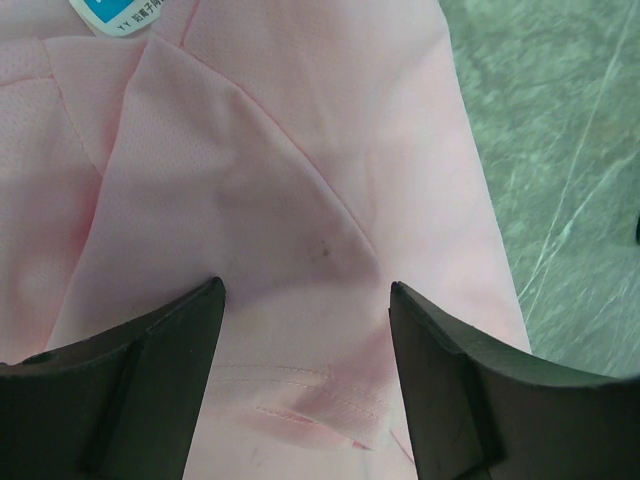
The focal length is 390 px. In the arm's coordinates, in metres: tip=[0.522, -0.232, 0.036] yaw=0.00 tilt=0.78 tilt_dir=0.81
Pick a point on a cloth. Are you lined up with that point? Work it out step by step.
Cloth: pixel (276, 147)
Spot straight below the gripper: (286, 277)
Gap right in the picture ~ -0.002 m
Gap up in the picture ~ 0.051 m
Picture right, in the arm's axes = (cos(yaw), sin(yaw)) = (cos(0.00), sin(0.00)) = (1.000, 0.000)
Picture up, in the arm's axes = (-sin(yaw), cos(yaw)) = (0.000, 1.000)
Move = gap right * picture right + gap up * picture up = -0.002 * (1.000, 0.000) + 0.051 * (0.000, 1.000) = (-0.002, 0.051) m
New position = tip + move = (0.522, -0.232) + (-0.002, 0.051) = (0.520, -0.181) m
Length of the move = sqrt((-0.002)**2 + 0.051**2) = 0.051 m
Lined up (within 0.02 m)? 0.051 >= 0.02, so no
